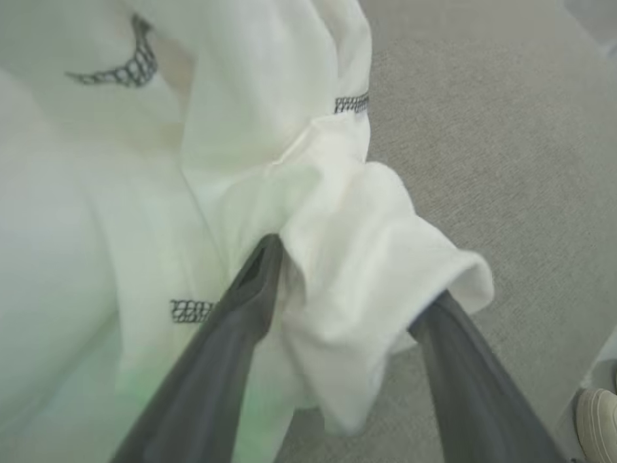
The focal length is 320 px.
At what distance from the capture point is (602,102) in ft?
1.04

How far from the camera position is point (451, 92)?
220 mm

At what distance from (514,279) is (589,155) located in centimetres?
17.7

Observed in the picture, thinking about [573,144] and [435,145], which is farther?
[573,144]

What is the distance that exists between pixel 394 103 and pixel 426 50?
7.0cm

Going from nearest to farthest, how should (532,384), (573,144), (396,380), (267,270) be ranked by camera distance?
(267,270)
(396,380)
(532,384)
(573,144)

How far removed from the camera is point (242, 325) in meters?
0.07

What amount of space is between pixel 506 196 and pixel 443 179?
0.05m

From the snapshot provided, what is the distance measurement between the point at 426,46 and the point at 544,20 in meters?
0.24

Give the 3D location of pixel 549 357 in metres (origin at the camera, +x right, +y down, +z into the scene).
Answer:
(0.146, 0.077, 0.184)

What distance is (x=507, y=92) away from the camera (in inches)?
9.69

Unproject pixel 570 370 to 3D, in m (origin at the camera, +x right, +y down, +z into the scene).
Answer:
(0.163, 0.087, 0.187)

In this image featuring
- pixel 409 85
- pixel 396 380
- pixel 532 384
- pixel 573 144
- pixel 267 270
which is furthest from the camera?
pixel 573 144

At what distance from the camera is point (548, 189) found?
225mm

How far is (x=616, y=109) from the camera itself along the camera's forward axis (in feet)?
1.07

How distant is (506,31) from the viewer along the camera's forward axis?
28.6 cm

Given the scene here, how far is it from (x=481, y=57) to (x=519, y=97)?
0.05 meters

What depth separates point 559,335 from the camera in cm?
19.1

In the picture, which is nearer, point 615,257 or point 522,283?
point 522,283

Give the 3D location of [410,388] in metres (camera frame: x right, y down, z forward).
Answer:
(0.048, 0.074, 0.149)

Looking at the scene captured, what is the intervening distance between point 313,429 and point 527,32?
15.92 inches

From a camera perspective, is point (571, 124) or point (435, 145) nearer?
point (435, 145)

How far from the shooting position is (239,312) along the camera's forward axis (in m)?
0.08
